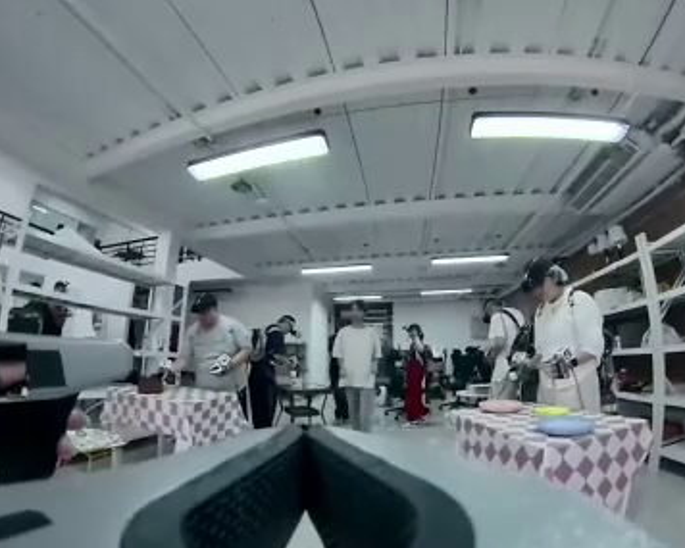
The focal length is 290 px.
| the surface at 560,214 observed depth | 362.1 cm |
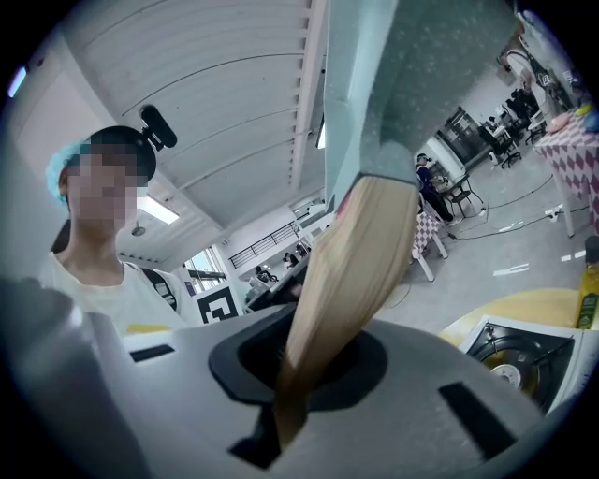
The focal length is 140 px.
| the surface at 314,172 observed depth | 347.2 cm |
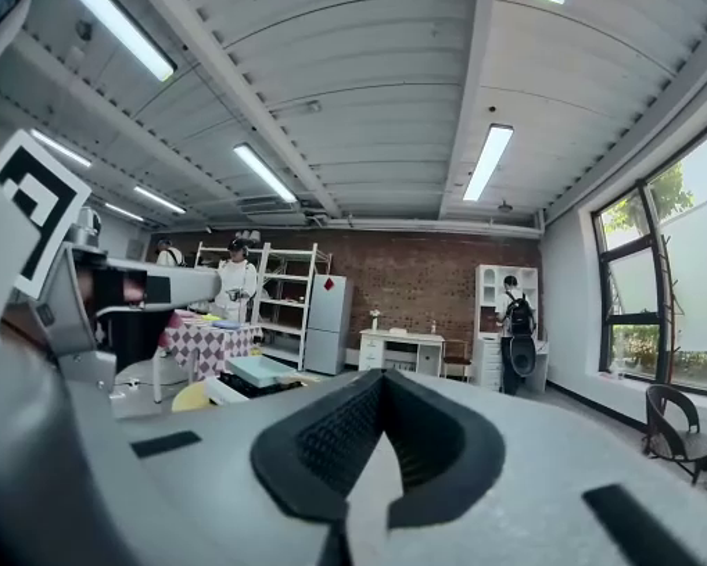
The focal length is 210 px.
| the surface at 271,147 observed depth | 235.8 cm |
